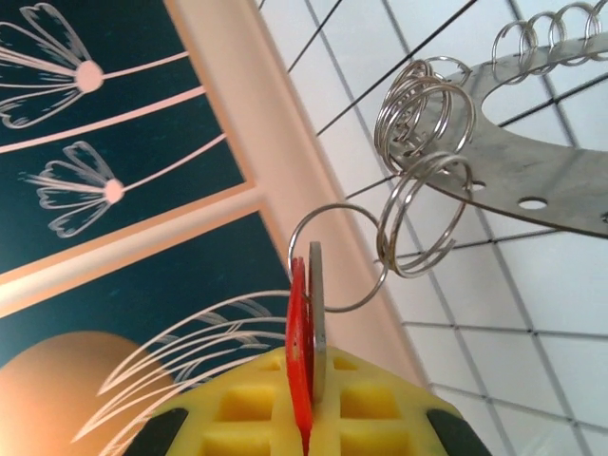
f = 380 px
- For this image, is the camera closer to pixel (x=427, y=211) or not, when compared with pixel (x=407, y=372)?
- yes
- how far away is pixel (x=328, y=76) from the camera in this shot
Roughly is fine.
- 0.47 meters
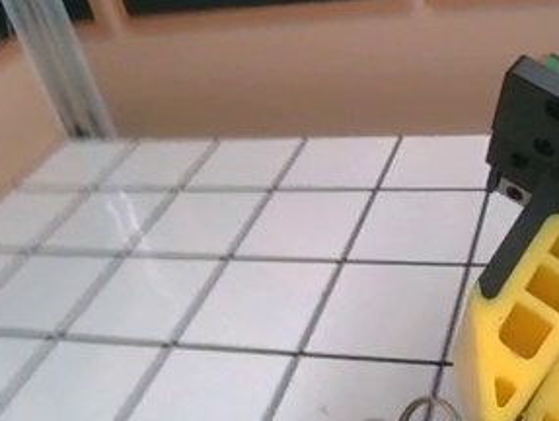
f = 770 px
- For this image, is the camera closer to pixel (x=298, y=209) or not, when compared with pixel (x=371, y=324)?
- no
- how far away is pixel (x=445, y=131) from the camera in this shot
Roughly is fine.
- 0.80 meters
